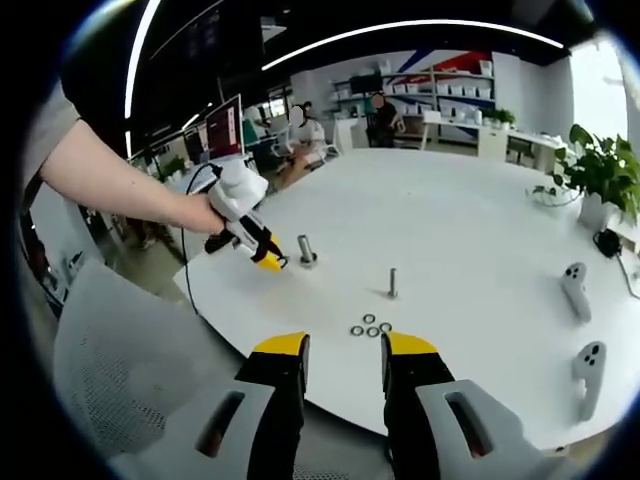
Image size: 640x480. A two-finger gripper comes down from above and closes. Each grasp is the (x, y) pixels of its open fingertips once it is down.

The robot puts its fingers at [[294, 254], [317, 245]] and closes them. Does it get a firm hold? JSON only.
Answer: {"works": true}

